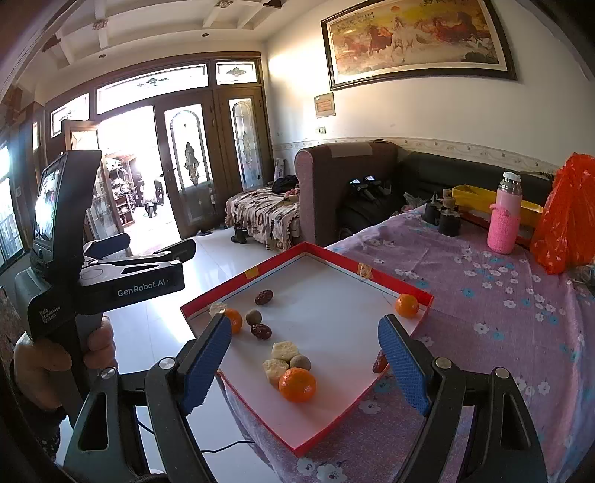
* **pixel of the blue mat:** No blue mat in view.
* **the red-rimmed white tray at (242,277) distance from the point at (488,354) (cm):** 38.7
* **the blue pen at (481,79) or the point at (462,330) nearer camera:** Not in the image.
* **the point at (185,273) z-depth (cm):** 197.6
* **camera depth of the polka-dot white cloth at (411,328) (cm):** Not in this picture.
